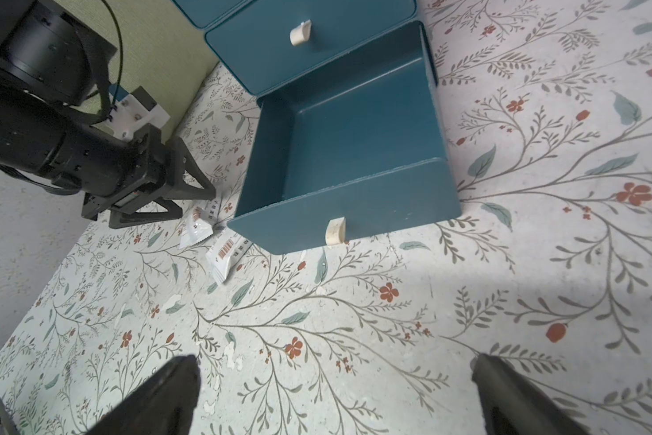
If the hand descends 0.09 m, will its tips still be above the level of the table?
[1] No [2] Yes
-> [2]
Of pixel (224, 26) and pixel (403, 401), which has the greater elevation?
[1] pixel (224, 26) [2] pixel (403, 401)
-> [1]
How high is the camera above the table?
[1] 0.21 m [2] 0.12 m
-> [1]
